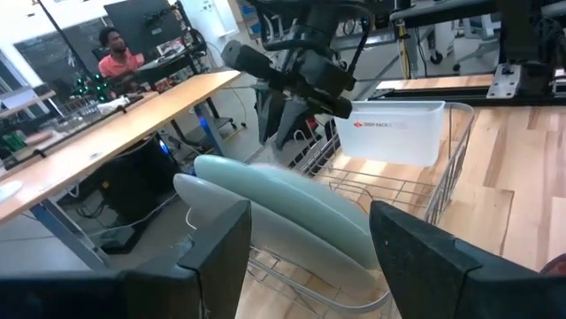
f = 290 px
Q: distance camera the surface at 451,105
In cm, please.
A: 45.7 centimetres
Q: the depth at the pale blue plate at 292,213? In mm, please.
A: 251 millimetres
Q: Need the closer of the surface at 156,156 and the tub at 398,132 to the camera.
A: The tub at 398,132
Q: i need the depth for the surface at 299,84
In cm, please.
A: 35.2 centimetres
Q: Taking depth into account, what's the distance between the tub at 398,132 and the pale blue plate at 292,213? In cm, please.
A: 30.5 centimetres
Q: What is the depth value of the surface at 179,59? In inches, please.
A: 108.1 inches
